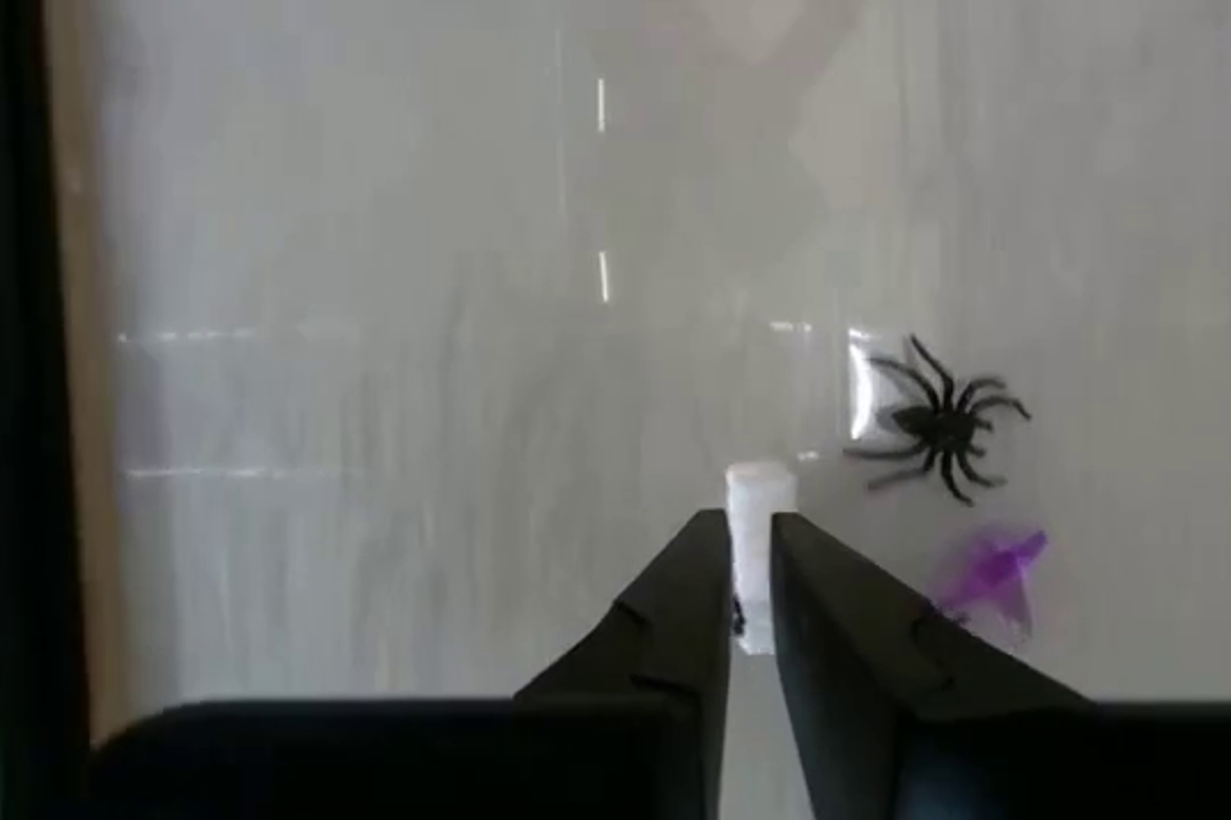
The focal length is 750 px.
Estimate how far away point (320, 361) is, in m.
0.137
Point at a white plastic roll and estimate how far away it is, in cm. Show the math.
Location: (761, 478)
Edge pixels: (761, 462), (761, 653)
Size in the image = 653 - 462 = 191 px
Real size ≈ 3.6 cm
Distance from the camera = focal length · real size / size in the image = 750 · 3.6 / 191 = 14.1 cm
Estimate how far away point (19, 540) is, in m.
0.129
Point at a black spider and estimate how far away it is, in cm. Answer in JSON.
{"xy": [940, 421], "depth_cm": 14.1}
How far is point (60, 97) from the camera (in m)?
0.134
